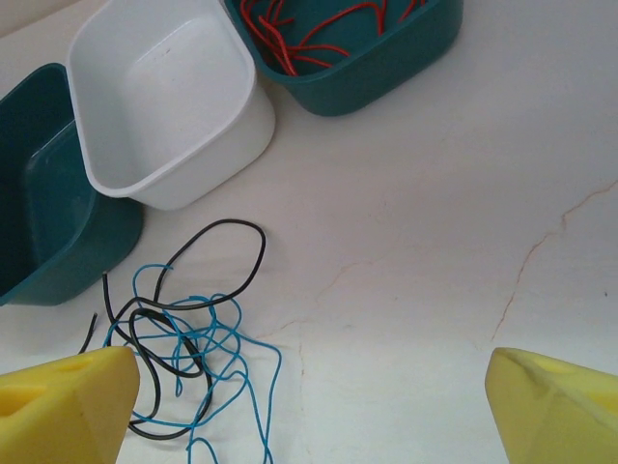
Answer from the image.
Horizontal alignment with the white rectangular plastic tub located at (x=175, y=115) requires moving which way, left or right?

Left

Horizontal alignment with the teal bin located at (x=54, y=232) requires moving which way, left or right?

Left

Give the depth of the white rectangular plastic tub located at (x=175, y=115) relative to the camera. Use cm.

38.6 cm

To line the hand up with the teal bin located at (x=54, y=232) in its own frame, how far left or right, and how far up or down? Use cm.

Left: 27.7 cm, down: 11.1 cm

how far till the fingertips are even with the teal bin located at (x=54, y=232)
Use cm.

29.1 cm

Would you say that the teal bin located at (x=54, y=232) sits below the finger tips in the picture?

No

